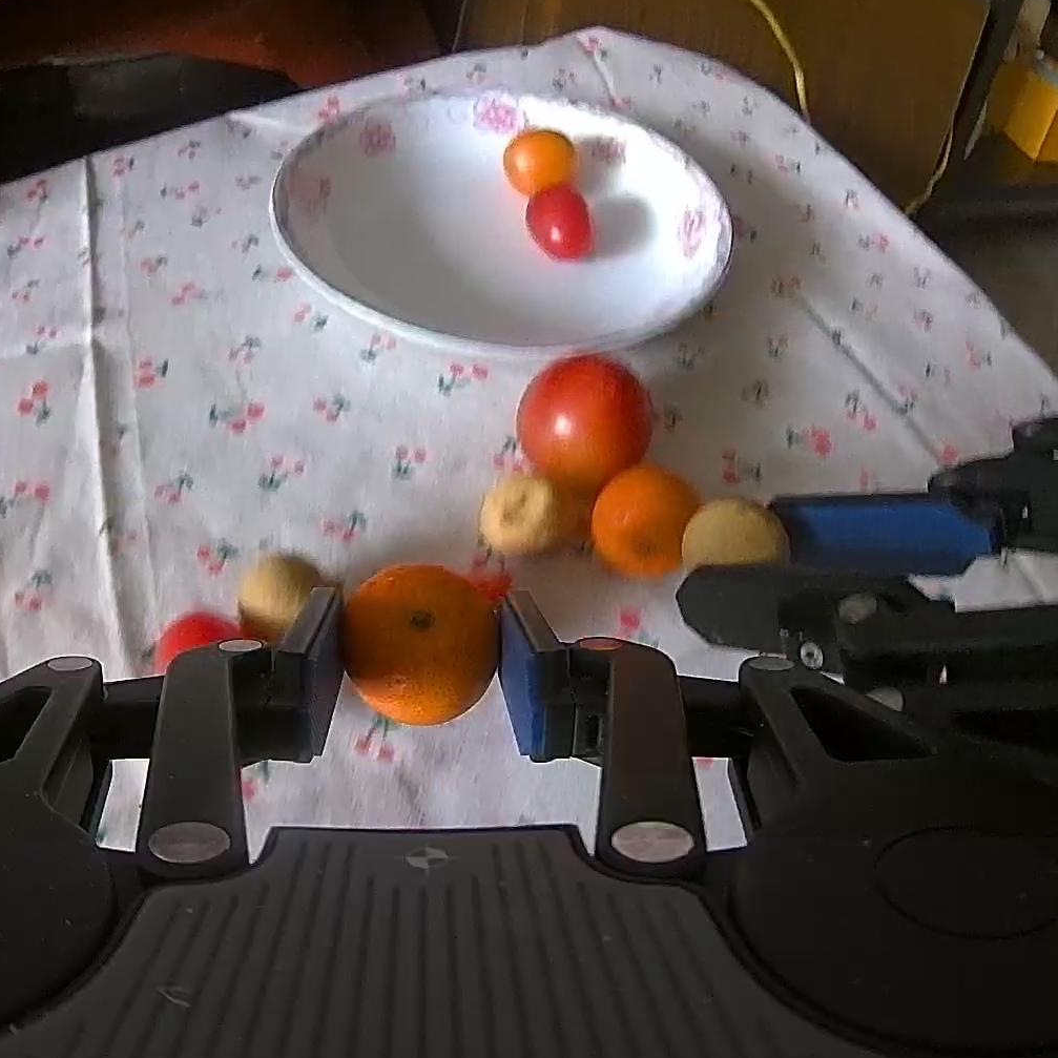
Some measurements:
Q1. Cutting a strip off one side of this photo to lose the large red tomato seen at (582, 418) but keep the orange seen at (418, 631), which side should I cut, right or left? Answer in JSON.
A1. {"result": "right"}

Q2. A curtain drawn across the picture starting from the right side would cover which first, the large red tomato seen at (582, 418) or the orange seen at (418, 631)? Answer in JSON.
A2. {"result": "the large red tomato"}

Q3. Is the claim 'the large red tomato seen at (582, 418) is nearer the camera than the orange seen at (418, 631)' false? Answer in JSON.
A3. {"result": "yes"}

